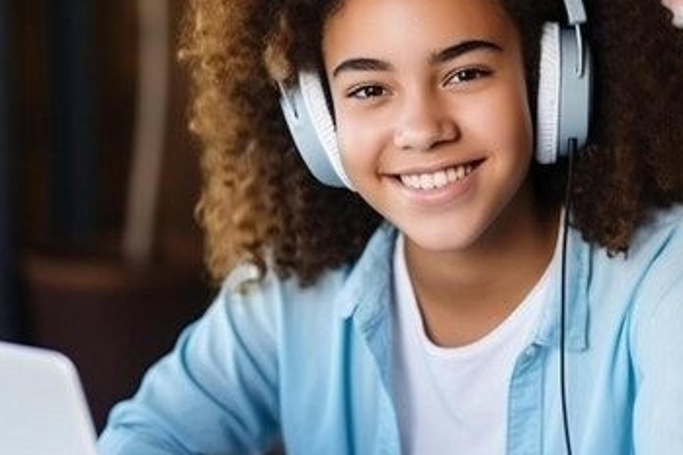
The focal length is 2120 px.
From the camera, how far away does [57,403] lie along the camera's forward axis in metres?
0.99

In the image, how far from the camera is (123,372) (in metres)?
3.35

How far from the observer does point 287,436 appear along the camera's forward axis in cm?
170

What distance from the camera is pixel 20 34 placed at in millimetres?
3707

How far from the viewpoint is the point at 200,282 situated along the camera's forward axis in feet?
11.2

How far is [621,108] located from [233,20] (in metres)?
0.29

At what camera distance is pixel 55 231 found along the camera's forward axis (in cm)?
381

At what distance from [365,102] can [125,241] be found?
220cm

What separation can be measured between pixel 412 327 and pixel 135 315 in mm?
1748

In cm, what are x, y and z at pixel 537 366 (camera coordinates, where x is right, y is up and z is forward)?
(14, -10, 155)

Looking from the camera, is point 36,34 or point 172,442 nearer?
point 172,442

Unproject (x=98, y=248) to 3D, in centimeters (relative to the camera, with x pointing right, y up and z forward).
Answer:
(-41, -4, 361)

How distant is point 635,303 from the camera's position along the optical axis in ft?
4.99

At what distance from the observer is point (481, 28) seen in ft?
4.86

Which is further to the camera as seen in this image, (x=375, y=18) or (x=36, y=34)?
(x=36, y=34)

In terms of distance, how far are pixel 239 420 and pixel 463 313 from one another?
0.21 m

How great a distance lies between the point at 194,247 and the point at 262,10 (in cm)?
211

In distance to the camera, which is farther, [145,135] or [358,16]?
[145,135]

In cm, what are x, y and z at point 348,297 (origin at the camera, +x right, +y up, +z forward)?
(1, -5, 165)

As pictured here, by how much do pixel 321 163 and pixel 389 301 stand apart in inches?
6.2

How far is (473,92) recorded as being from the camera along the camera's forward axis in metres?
1.48
